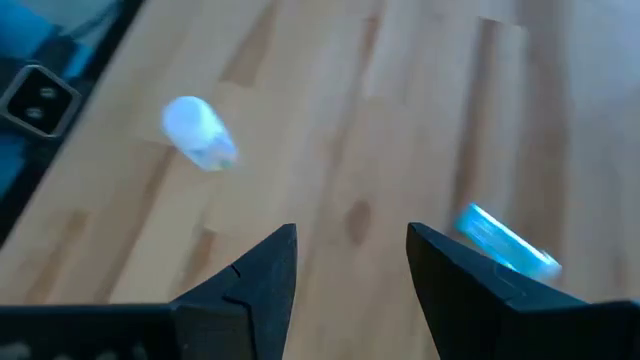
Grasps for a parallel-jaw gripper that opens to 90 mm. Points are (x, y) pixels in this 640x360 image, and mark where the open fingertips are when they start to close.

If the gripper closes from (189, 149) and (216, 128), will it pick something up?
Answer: No

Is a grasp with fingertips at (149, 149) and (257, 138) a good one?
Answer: Yes

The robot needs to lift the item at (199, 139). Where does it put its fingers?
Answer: [[172, 162], [233, 116]]

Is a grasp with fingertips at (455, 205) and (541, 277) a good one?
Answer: Yes

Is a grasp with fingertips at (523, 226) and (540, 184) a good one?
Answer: No

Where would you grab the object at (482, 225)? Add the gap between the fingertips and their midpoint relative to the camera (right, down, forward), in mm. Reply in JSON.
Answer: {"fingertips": [[481, 265], [509, 221]], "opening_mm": 40, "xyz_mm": [123, 45, 233]}

